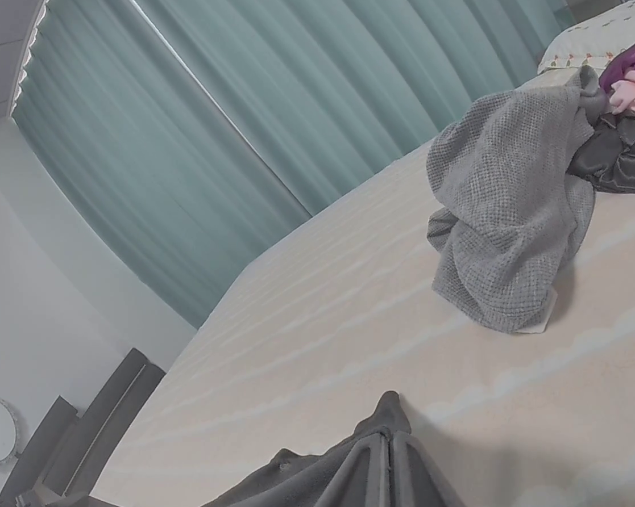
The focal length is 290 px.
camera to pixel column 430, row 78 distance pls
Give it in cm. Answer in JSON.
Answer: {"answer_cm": 117.0}
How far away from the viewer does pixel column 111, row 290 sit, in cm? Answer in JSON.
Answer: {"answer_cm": 219.4}
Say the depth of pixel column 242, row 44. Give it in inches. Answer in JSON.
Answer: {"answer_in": 52.6}
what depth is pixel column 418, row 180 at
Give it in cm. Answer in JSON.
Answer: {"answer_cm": 63.9}
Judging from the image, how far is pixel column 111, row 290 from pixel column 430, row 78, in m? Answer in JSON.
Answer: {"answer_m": 2.599}
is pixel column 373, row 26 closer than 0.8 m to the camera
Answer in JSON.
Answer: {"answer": false}
